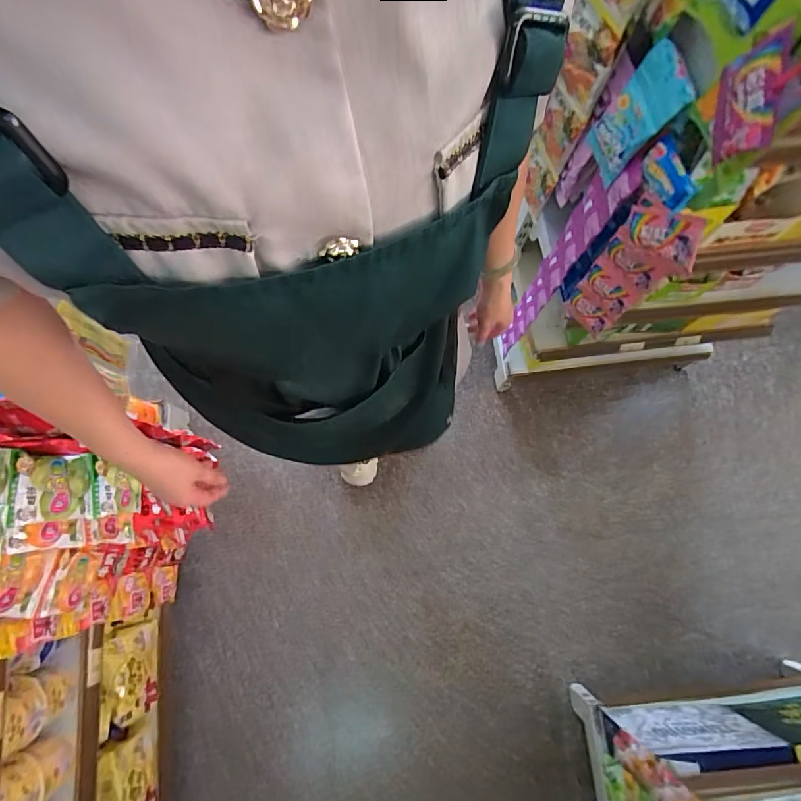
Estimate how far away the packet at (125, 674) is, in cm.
101.7
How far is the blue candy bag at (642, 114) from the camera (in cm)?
57.7
